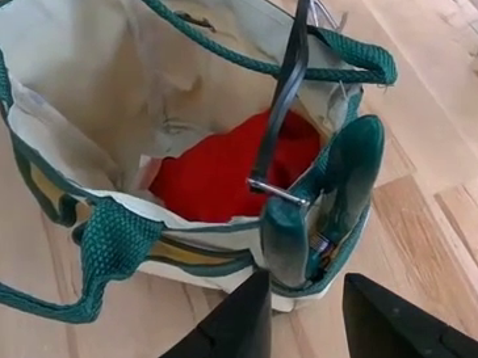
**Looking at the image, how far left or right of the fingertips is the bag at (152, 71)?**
Just about 9.1 cm left.

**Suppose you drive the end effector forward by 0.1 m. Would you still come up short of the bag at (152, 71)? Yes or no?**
yes

